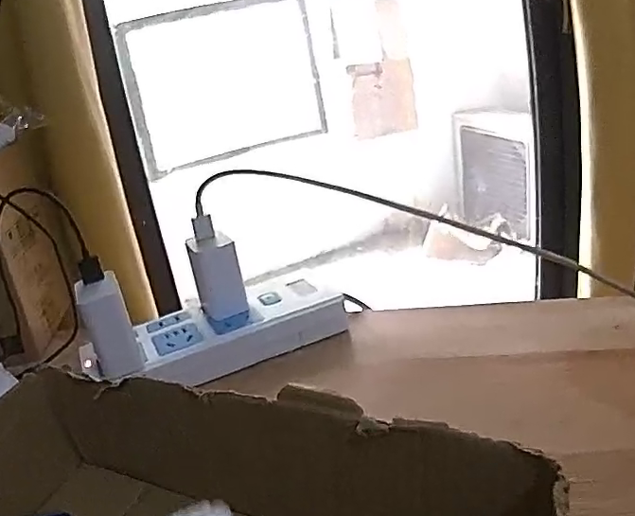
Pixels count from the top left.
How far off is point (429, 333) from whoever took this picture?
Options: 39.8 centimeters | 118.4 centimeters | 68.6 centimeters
39.8 centimeters
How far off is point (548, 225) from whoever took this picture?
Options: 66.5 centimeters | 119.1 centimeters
119.1 centimeters
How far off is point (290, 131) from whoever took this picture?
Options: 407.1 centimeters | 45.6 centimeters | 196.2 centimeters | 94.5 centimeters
196.2 centimeters
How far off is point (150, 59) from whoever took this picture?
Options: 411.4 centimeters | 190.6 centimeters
190.6 centimeters
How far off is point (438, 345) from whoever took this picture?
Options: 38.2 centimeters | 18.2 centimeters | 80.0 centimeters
38.2 centimeters
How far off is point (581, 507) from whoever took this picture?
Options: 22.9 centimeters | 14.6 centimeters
22.9 centimeters
